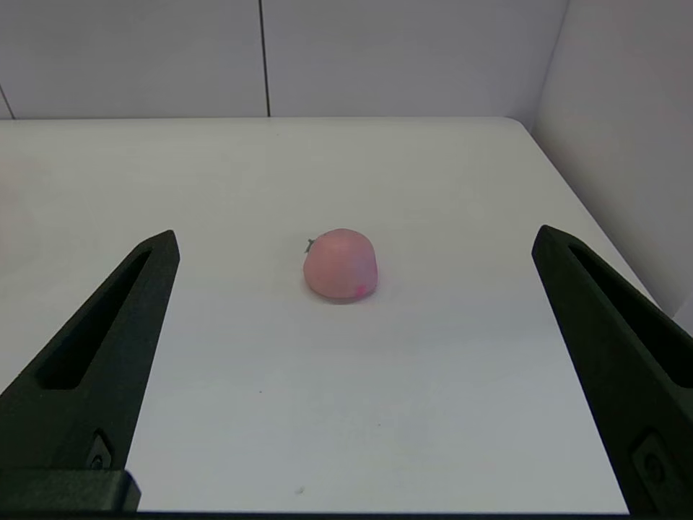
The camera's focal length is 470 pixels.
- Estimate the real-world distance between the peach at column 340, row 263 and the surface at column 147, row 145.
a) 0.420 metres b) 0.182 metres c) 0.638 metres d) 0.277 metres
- a)
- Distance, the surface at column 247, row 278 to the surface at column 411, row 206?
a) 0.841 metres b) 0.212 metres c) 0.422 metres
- b)
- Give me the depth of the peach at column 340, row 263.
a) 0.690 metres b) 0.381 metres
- b)
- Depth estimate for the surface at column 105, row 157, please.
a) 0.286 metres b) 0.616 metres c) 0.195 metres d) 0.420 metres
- b)
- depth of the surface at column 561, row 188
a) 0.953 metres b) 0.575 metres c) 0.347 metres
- b)
